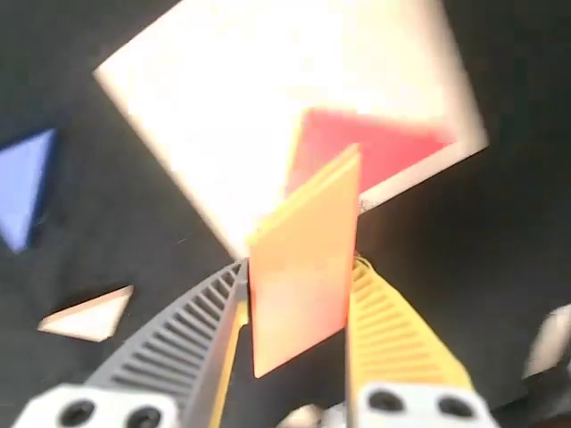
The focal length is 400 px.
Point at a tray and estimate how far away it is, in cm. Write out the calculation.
Pixel: (259, 89)
Endpoints: (153, 151), (450, 36)
Span in the image = sqrt((450 - 153)^2 + (151 - 36)^2) = 318 px
Real span: about 13.6 cm
Depth = focal length * real span / span in the image = 400 * 13.6 / 318 = 17.1 cm
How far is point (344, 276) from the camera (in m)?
0.11
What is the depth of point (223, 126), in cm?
17.9
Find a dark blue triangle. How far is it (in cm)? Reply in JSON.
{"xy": [22, 183], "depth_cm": 18.3}
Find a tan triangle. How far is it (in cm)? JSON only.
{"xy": [86, 314], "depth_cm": 23.1}
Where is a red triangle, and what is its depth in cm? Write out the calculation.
Pixel: (379, 147)
Endpoints: (367, 190), (372, 120)
Span in the image = sqrt((372 - 367)^2 + (190 - 120)^2) = 70 px
Real span: about 3.4 cm
Depth = focal length * real span / span in the image = 400 * 3.4 / 70 = 19.4 cm
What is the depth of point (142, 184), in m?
0.20
